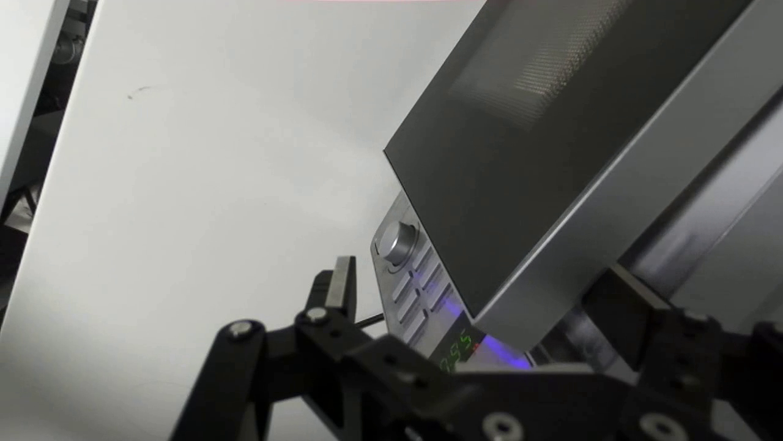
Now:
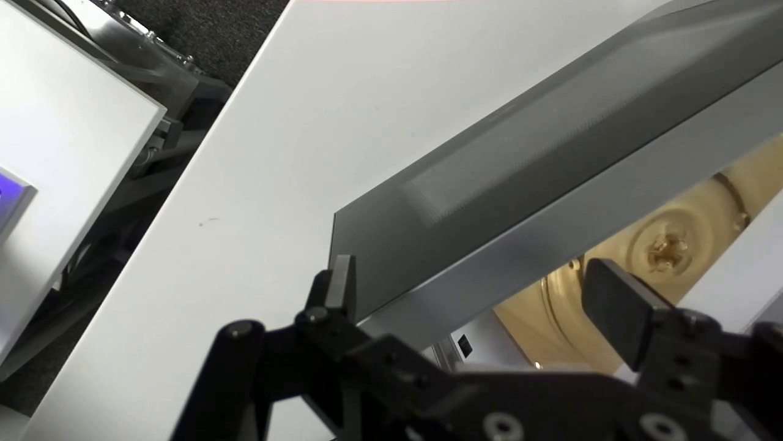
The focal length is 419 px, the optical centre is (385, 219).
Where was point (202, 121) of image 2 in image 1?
hidden
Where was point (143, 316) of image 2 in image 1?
[89, 220]
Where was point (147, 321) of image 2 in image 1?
[96, 226]
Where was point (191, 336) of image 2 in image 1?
[152, 238]
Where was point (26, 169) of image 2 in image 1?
out of view
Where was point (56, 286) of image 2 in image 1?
hidden
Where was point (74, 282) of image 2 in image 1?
hidden
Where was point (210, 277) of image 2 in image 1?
[157, 165]
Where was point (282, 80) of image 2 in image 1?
out of view
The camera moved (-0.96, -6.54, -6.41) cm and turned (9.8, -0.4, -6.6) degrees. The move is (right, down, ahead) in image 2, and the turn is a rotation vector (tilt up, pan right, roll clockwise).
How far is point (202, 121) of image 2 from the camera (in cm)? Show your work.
Match in image 1: hidden, so can't triangulate
Depth ~ 112.4 cm
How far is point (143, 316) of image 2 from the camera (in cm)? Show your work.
Match in image 1: (89, 220)
Lens distortion: small
Without the rotation = (89, 220) rotated by (-9.8, 0.4, 6.6) degrees = (89, 258)
Disparity in y = 258 - 316 = -58 px
Pixels from centre = 258 - 219 = 39 px
Depth = (focal length * move down - pixels from centre * move ahead) / disparity = (419 * (-6.54) - 39 * (-6.41)) / (-58) = (-2740.26 - (-249.99)) / (-58) = -2490.27 / (-58) = 42.9 cm
